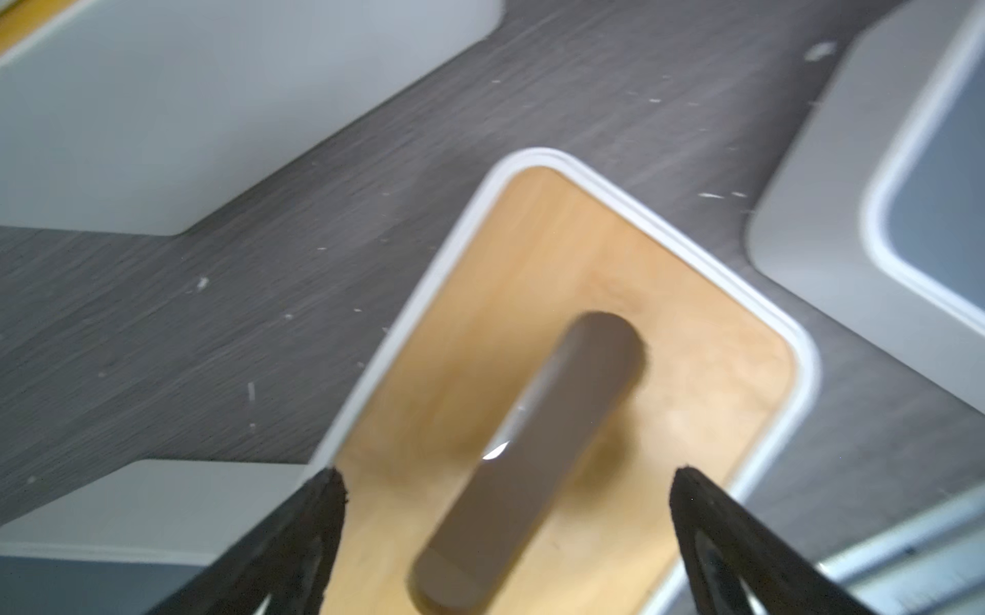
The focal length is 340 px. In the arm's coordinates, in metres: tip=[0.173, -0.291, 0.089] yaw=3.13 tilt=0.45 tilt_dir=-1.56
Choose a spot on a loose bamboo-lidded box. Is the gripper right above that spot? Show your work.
Loose bamboo-lidded box: at (586, 278)
Going straight down, the gripper lands at: (502, 467)
Offset right in the picture ≈ 0.025 m
Offset up in the picture ≈ 0.055 m
Picture right, in the arm's axes = (cos(yaw), sin(yaw)) = (cos(3.13), sin(3.13)) = (-1.000, 0.012)
Picture up, in the arm's axes = (-sin(yaw), cos(yaw)) = (-0.012, -1.000)
Move = offset right * picture right + offset up * picture up = 0.025 * (-1.000, 0.012) + 0.055 * (-0.012, -1.000) = (-0.026, -0.055) m
New position = tip + move = (0.173, -0.291) + (-0.026, -0.055) = (0.147, -0.346) m
Distance to move = sqrt((-0.026)^2 + (-0.055)^2) = 0.061 m
Lined up (within 0.02 m)? 0.061 >= 0.02, so no
